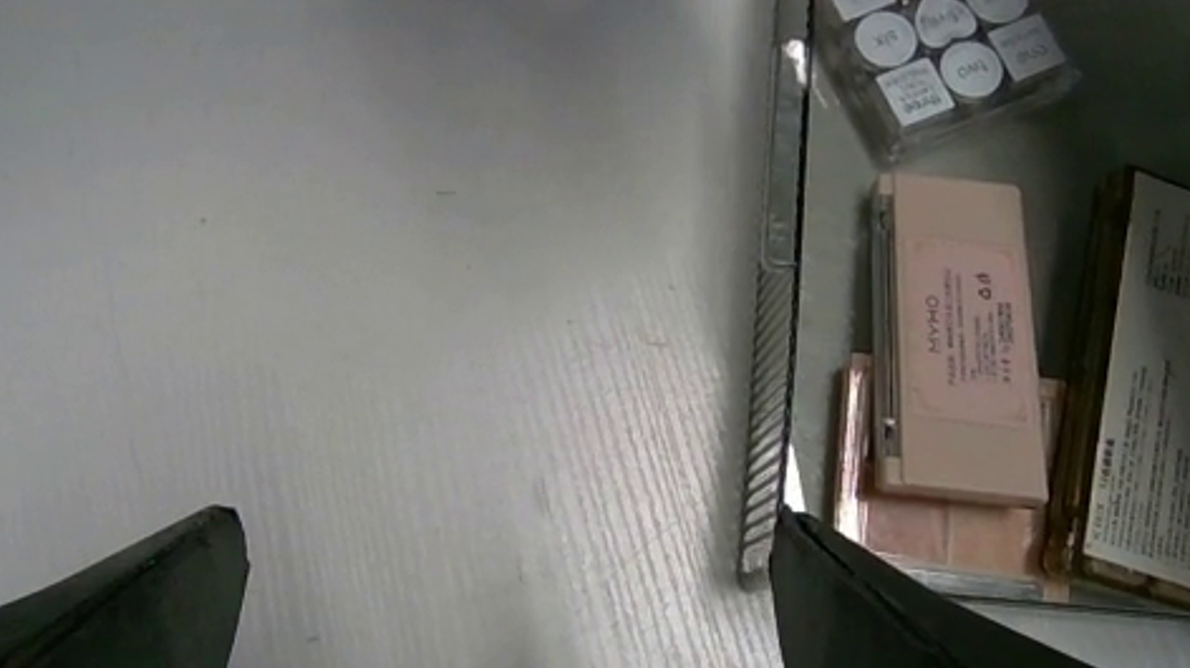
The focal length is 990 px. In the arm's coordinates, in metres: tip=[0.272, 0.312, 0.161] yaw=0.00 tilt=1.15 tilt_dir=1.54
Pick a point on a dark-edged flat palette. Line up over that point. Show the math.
Dark-edged flat palette: pixel (1158, 386)
Going straight down, the gripper lands at: (499, 612)
Offset right in the picture ≈ 0.189 m
Offset up in the picture ≈ 0.063 m
Picture right, in the arm's axes = (cos(yaw), sin(yaw)) = (cos(0.00), sin(0.00)) = (1.000, 0.000)
Picture up, in the arm's axes = (-sin(yaw), cos(yaw)) = (0.000, 1.000)
Move = offset right × picture right + offset up × picture up = 0.189 × (1.000, 0.000) + 0.063 × (0.000, 1.000) = (0.189, 0.063) m
New position = tip + move = (0.272, 0.312) + (0.189, 0.063) = (0.461, 0.375) m
Length of the move = √(0.189² + 0.063²) = 0.199 m
Lined up already (within 0.02 m)? 0.199 ≥ 0.02, so no
